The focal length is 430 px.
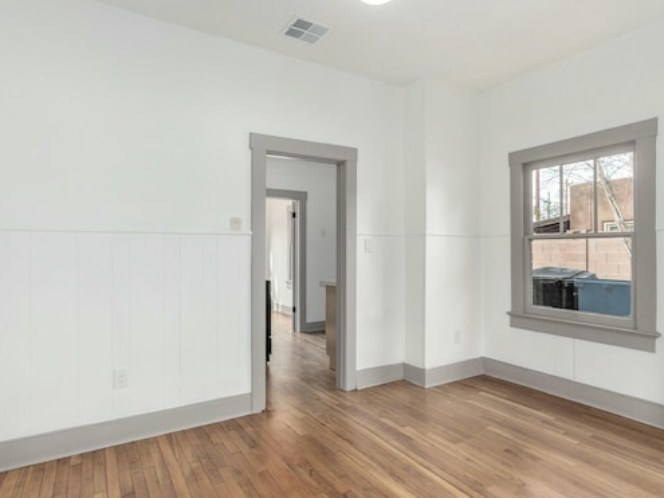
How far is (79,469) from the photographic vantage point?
8.14 ft

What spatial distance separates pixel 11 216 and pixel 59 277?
1.41 feet

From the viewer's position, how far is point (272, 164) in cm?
646

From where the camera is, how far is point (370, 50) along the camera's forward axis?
343 cm

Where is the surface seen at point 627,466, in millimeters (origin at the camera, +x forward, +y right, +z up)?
(2366, 1696, -1248)

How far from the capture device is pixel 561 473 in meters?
2.32

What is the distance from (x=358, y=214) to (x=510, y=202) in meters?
1.47

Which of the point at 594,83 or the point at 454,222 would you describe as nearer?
the point at 594,83

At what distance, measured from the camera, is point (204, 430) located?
300 centimetres

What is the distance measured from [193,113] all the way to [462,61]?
2.24 m

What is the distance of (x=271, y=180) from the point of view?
6430mm

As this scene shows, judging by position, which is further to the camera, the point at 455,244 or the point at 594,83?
the point at 455,244

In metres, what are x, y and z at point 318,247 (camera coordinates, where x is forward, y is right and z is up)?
(6.83, -0.21, 0.02)

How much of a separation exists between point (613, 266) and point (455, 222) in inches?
53.9

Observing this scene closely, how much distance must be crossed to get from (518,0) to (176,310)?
10.1 feet

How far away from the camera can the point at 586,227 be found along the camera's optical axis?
3479 mm

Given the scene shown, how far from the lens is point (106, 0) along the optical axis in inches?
111

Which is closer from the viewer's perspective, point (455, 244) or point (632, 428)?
point (632, 428)

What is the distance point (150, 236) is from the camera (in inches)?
117

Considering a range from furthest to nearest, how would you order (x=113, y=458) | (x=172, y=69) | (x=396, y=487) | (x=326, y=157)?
1. (x=326, y=157)
2. (x=172, y=69)
3. (x=113, y=458)
4. (x=396, y=487)

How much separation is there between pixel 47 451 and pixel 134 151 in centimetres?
194

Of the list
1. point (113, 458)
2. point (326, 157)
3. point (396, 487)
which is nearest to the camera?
point (396, 487)

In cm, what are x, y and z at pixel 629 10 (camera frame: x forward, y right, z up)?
(280, 200, 160)
